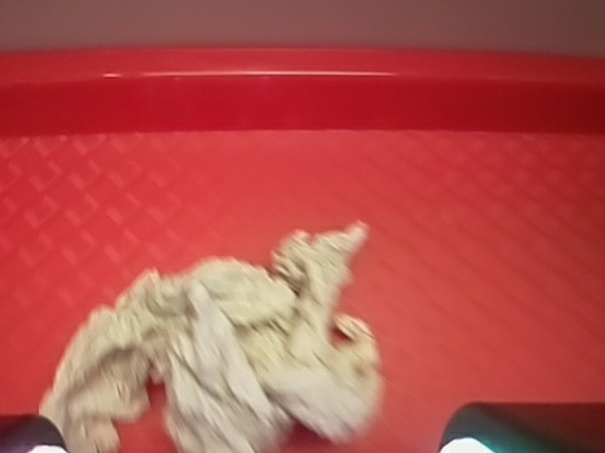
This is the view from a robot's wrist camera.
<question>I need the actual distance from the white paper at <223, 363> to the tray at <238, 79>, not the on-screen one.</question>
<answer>3.4 inches.</answer>
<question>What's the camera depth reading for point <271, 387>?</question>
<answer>3.3 inches.</answer>
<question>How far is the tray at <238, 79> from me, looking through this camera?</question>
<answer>5.4 inches.</answer>
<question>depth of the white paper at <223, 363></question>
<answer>3.3 inches.</answer>
